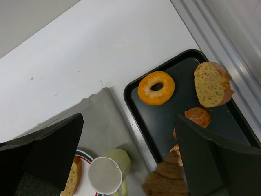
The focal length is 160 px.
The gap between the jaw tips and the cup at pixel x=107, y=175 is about 10.5in.
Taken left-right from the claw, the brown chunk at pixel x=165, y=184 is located 2.1in right.
